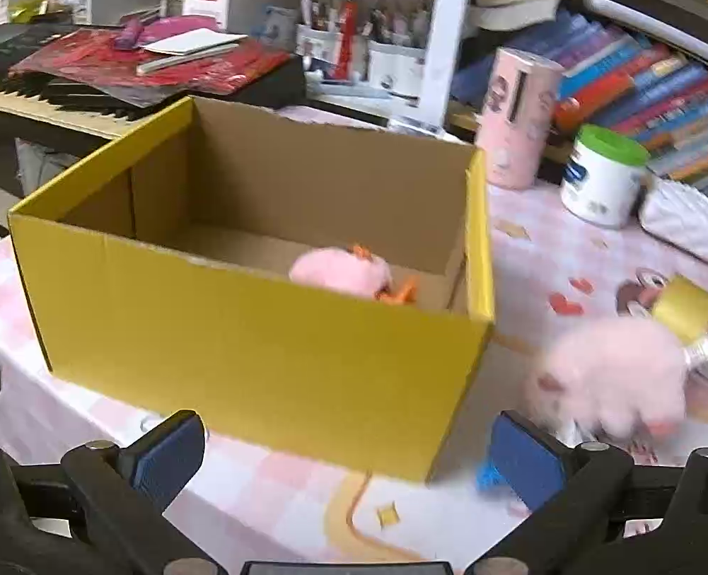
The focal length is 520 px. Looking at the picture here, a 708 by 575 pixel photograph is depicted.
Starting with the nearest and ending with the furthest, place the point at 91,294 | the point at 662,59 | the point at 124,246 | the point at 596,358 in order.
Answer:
1. the point at 124,246
2. the point at 91,294
3. the point at 596,358
4. the point at 662,59

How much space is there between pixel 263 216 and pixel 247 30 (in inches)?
23.68

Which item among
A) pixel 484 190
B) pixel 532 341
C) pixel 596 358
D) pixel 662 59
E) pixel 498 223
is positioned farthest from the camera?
pixel 662 59

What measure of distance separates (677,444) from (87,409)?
390mm

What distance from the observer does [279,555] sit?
23.8 cm

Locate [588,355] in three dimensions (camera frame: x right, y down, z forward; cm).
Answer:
(13.6, 3.9, 28.3)

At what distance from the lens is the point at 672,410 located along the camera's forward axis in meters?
0.259

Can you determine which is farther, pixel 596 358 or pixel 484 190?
pixel 484 190

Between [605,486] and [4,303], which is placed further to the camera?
[4,303]

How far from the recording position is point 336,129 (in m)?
0.384

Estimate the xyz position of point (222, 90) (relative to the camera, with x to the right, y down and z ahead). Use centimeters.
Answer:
(-16.6, -25.1, 62.5)

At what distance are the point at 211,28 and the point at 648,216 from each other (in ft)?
2.439

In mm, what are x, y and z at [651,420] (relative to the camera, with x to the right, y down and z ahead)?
(173, 77, 265)

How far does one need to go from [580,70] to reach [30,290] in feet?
2.321

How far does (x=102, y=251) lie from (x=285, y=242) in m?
0.231

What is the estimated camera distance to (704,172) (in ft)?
2.031

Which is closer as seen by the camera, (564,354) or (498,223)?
(564,354)

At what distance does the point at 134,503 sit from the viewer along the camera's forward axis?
7.0 centimetres

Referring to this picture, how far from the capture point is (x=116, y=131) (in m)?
0.577

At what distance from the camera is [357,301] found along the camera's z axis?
206mm

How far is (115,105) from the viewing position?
614 mm

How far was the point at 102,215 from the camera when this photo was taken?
306mm

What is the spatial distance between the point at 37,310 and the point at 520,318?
0.344m
